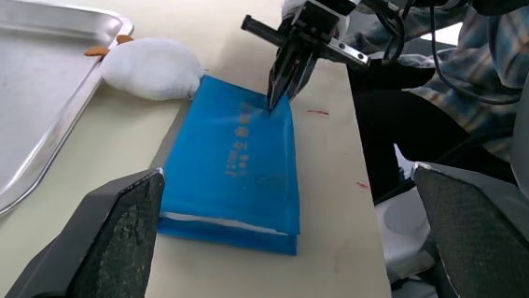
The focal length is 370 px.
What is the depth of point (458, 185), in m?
0.080
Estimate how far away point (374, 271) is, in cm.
20.9
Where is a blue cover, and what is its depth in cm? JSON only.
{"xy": [230, 166], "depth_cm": 23.5}
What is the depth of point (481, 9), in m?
0.366
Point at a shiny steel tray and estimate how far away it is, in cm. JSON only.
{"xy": [27, 82], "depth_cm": 31.1}
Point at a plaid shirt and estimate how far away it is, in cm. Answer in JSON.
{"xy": [490, 61], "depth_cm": 82.6}
